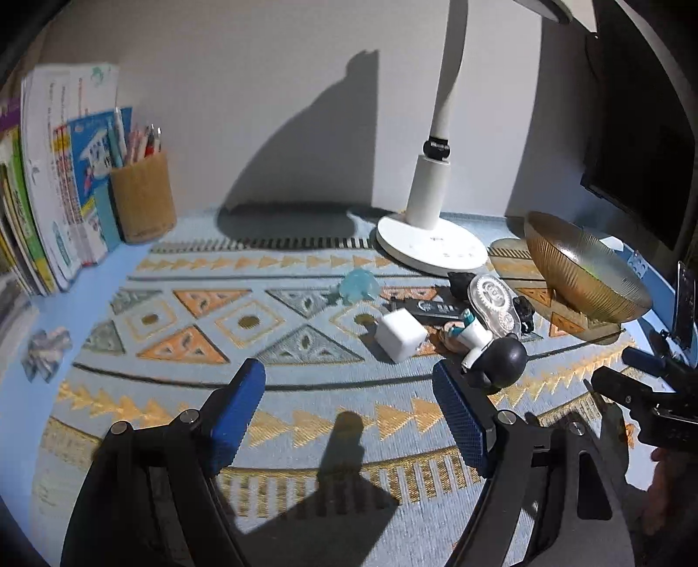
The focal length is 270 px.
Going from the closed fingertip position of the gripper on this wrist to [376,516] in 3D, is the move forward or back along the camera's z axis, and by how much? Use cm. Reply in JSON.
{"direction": "back", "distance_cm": 2.5}

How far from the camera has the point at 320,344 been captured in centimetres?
20.4

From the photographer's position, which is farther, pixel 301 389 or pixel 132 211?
pixel 132 211

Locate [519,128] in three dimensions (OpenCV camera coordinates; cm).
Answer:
(30.6, -28.7, 33.2)

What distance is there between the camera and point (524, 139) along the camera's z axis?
1.132ft

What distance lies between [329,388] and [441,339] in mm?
103

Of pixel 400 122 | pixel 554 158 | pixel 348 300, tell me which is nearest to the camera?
pixel 348 300

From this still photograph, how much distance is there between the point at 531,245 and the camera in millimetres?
301

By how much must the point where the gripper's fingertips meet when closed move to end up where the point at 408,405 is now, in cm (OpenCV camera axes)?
(4.3, 4.3, 3.6)

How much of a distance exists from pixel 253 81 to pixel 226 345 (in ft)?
1.125

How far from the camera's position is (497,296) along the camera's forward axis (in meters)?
0.220

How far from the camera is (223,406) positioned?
0.250 feet

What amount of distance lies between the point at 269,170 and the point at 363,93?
7.03 inches

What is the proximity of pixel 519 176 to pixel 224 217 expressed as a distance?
0.522m

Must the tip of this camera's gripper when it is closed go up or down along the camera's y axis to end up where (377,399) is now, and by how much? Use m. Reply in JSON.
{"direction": "down", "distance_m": 0.038}

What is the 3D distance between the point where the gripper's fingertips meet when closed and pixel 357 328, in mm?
92

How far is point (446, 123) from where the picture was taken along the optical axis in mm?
276

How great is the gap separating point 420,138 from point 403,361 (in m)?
0.332

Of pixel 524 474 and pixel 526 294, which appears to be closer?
pixel 524 474

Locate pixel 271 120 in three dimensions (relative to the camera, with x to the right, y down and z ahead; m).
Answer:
(-0.105, -0.241, 0.312)

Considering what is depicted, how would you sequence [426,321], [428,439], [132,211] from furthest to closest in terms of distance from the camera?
[132,211] → [426,321] → [428,439]

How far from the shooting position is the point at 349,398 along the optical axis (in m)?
0.168

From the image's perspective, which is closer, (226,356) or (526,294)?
(226,356)

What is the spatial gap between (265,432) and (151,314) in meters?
0.162

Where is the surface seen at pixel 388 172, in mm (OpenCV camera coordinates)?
(65, -183, 381)

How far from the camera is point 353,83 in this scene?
0.956 ft

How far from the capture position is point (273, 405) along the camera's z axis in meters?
0.158
